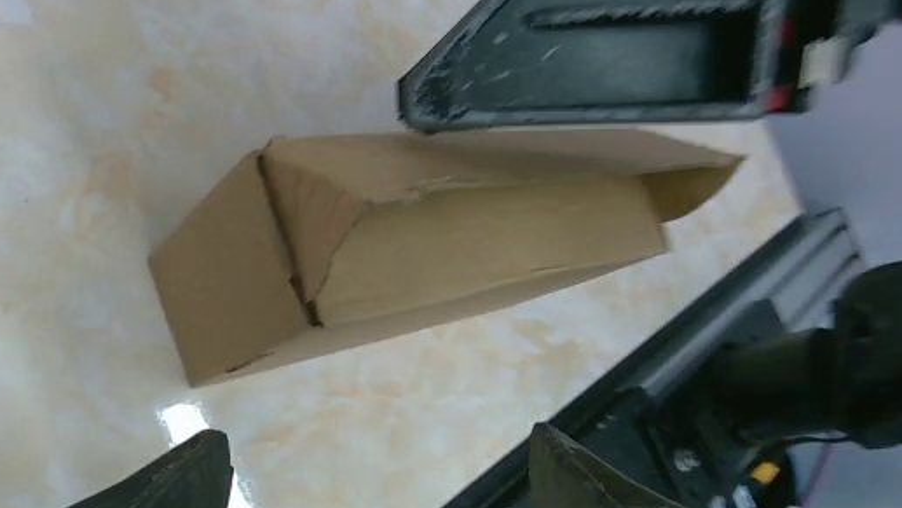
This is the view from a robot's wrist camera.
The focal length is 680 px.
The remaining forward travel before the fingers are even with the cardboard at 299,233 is 0.054 m.
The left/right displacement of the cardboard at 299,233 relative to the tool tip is 0.020 m left.
